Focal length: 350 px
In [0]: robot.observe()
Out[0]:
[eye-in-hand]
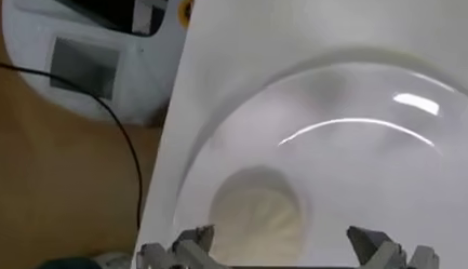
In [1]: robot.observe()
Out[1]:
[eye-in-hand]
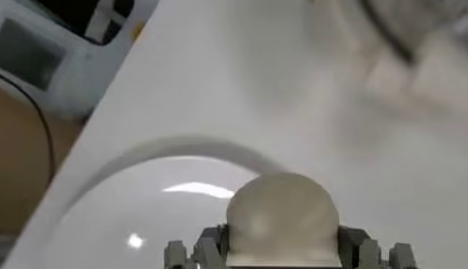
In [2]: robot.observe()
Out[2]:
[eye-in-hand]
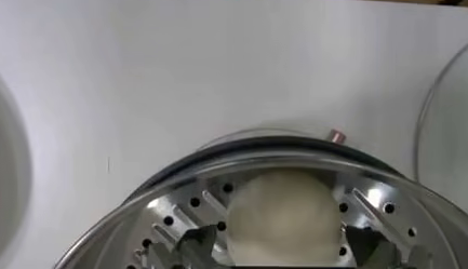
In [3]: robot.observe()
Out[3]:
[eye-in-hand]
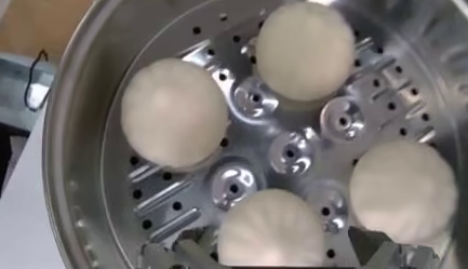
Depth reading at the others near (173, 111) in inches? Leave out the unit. 9.1
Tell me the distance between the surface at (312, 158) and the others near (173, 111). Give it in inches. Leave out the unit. 4.4
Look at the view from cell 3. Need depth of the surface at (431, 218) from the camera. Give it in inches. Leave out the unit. 8.7
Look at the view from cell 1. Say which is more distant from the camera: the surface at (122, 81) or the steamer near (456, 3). surface at (122, 81)
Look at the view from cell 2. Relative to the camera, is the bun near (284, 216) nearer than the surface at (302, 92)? yes
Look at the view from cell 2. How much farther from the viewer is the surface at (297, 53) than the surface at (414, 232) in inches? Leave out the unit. 5.7
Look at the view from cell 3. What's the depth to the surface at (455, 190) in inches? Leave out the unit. 9.3
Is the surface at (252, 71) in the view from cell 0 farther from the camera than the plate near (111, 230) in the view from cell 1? no
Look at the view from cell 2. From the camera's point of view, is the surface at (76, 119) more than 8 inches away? yes
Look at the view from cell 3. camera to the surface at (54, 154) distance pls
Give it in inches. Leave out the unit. 8.0
